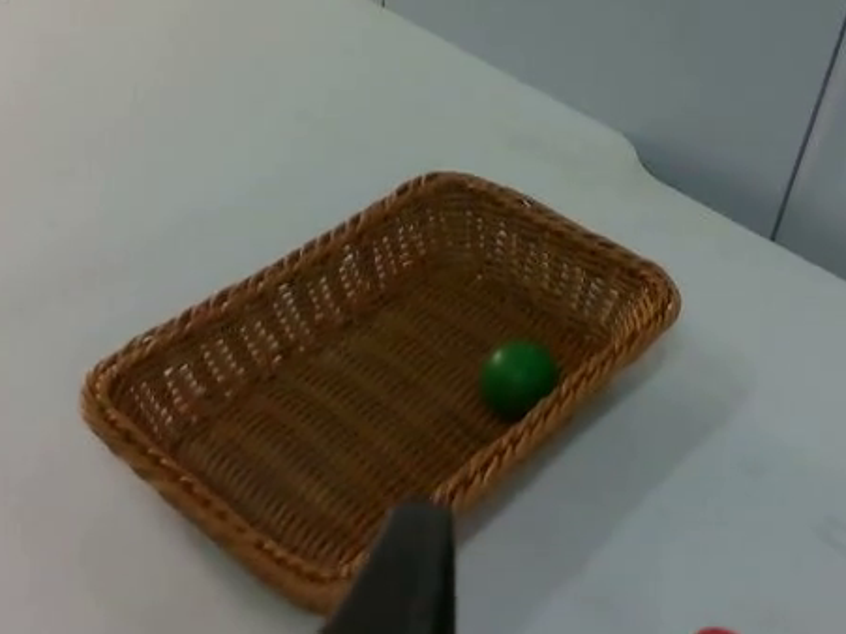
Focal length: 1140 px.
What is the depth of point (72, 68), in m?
0.899
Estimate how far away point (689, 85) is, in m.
0.838
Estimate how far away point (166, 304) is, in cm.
70.5
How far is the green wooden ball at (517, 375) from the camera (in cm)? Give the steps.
Physical span ~ 4.4 cm
Edges: (488, 405), (545, 348)
Apparent span = sqrt((545 - 488)**2 + (405 - 348)**2) = 81 px
Depth = focal length * physical span / apparent span = 1140 * 4.4 / 81 = 61.9 cm
